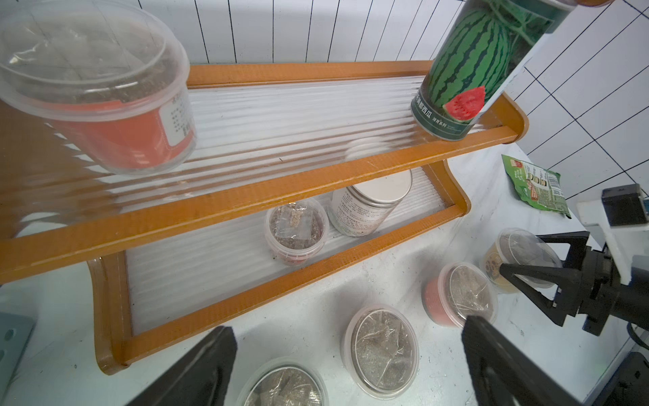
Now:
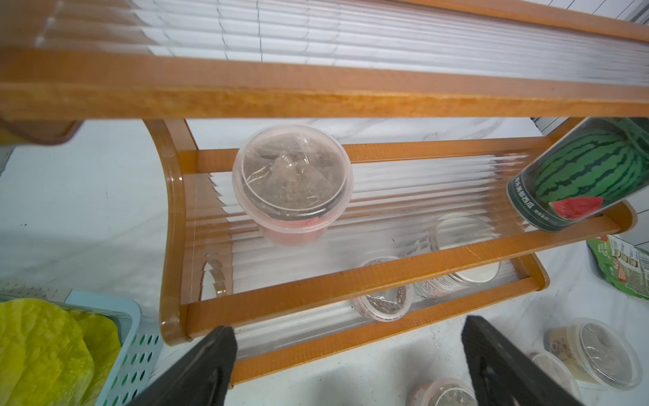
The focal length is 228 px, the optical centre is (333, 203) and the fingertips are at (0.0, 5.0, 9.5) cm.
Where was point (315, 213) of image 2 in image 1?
[117, 88]
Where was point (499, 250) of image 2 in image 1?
[399, 159]
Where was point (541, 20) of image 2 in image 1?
out of view
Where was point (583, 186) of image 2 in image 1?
[466, 77]
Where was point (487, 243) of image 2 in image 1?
[387, 154]
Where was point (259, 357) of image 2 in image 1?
[160, 328]
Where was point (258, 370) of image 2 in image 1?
[158, 342]
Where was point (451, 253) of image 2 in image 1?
[346, 166]
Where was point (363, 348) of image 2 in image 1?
[289, 297]
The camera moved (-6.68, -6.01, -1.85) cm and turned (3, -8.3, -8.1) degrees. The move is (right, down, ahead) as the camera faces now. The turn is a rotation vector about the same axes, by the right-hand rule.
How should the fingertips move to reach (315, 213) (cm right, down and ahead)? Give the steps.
Same point in image 1: (117, 88)
Lens distortion: small
Without the rotation = (117, 88) rotated by (-3, 8.3, 8.1) degrees = (191, 91)
Disparity in x = 191 - 315 = -124 px
Pixels from centre = 191 - 333 = -142 px
Depth = (focal length × move right - pixels from centre × move ahead) / disparity = (228 × (-6.68) - (-142) × (-1.85)) / (-124) = (-1523.04 - 262.7) / (-124) = -1785.74 / (-124) = 14.4 cm
Right of the camera = (x - centre x) × depth / focal length = (315 - 333) × 14.4 / 228 = -1.1 cm
Down from the camera = (y - centre y) × depth / focal length = (213 - 203) × 14.4 / 228 = 0.6 cm
From the fingertips = (right, down, depth) - fingertips = (-1.1, 0.6, 14.4) - (0.0, 5.0, 9.5) = (-1.1, -4.4, 4.9) cm
Between the fingers? no
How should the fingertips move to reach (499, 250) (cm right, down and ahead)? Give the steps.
Same point in image 1: (399, 159)
Lens distortion: small, but non-square pixels can throw off triangulation
Estimated depth ≈ 22.7 cm
Right of the camera ≈ 16.5 cm
Down from the camera ≈ 4.4 cm
From the fingertips = (right, down, depth) - fingertips = (16.5, 4.4, 22.7) - (0.0, 5.0, 9.5) = (16.5, -0.6, 13.2) cm
Between the fingers? no
